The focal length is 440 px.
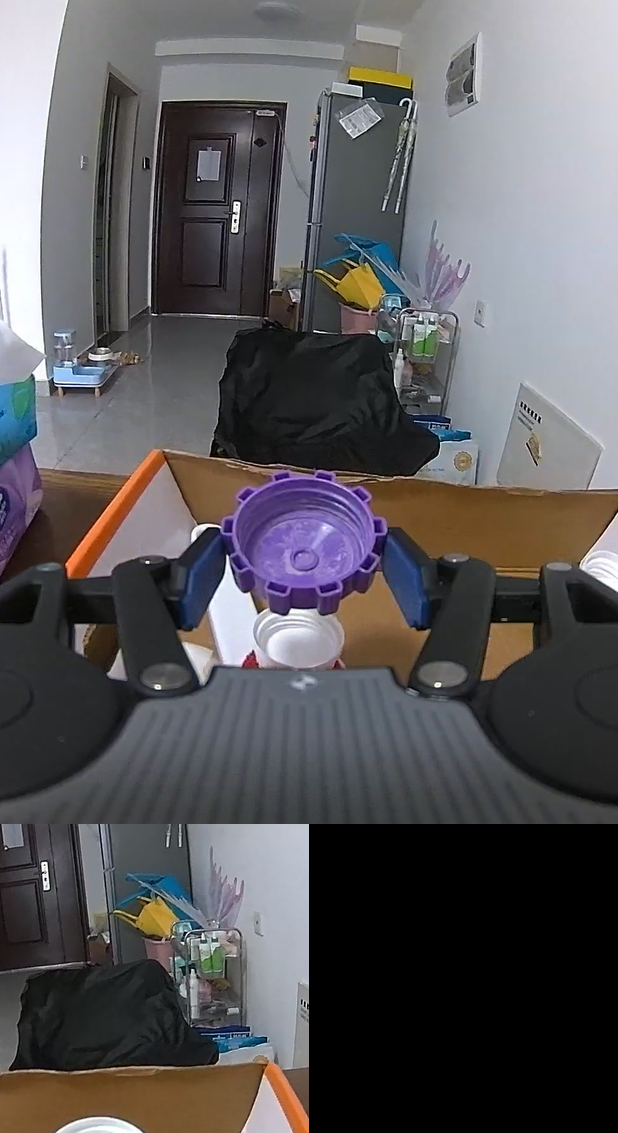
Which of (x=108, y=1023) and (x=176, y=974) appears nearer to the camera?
(x=108, y=1023)

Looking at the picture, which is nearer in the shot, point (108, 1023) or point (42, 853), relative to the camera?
point (108, 1023)

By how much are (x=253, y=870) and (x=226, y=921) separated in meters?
0.470

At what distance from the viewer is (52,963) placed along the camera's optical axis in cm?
464.4

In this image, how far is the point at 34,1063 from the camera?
3.882ft

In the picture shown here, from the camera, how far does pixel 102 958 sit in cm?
422.6

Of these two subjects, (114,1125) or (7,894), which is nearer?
(114,1125)

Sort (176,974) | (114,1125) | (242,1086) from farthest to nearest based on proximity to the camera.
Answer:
(176,974), (242,1086), (114,1125)

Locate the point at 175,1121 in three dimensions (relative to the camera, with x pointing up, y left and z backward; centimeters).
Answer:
(-9.7, -1.5, -28.6)

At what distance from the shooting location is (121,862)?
9.255 feet

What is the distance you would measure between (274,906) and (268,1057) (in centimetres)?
54.2

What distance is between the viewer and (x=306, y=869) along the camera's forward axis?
123.3 cm

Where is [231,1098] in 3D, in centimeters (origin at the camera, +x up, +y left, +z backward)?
(-7.9, -5.3, -28.1)

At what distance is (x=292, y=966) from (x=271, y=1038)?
0.352 m

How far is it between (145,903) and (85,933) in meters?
2.024

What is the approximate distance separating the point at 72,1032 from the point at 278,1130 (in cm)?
116.9

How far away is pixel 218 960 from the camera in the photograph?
176.0cm

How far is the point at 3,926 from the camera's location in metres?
4.476

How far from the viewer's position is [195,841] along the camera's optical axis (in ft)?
8.591

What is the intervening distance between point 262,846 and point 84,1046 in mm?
974

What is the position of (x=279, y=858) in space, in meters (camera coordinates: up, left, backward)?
(0.423, -0.433, -1.426)

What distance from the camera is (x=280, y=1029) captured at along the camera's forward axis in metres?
1.538

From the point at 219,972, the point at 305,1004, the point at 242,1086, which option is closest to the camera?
the point at 242,1086
